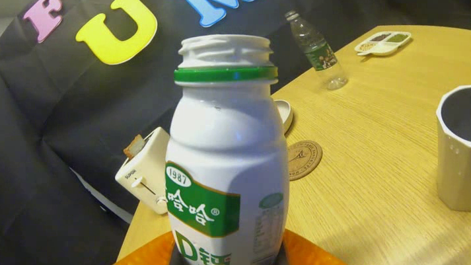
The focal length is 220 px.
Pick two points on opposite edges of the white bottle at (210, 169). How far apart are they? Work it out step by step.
Actual size ≈ 4.7 cm
Endpoints: (166, 169), (287, 169)
Apparent size = 287 − 166 = 121 px
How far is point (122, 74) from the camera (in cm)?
65.0
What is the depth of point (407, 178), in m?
0.16
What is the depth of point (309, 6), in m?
0.63
